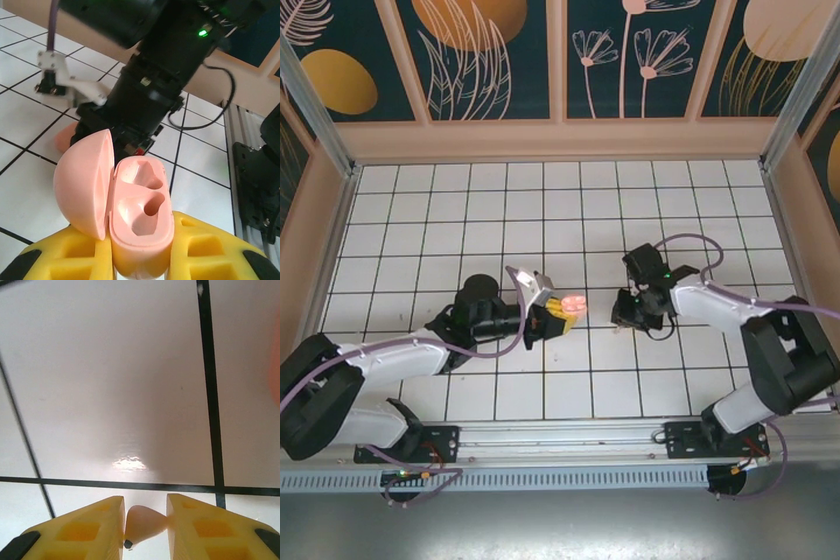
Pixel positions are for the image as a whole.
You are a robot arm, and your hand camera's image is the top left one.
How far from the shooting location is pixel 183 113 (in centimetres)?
51.6

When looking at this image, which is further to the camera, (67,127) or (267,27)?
(267,27)

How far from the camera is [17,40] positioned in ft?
1.656

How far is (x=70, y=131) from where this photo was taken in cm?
33.3

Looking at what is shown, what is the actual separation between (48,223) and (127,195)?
0.193m

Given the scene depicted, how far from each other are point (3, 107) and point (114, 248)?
343mm

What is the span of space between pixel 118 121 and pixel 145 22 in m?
0.081

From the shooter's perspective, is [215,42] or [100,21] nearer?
[100,21]

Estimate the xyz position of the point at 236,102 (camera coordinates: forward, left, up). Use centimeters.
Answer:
(66.1, -27.4, 10.5)

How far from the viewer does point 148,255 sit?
6.4cm

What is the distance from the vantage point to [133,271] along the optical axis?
0.068 metres

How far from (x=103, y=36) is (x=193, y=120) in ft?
1.207

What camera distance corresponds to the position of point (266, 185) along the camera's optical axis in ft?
1.220

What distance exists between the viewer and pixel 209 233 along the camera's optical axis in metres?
0.070

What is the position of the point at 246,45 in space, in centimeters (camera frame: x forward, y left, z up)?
(57.7, -26.5, 23.6)

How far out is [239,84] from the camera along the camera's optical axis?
63.1 cm

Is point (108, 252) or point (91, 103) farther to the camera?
point (91, 103)
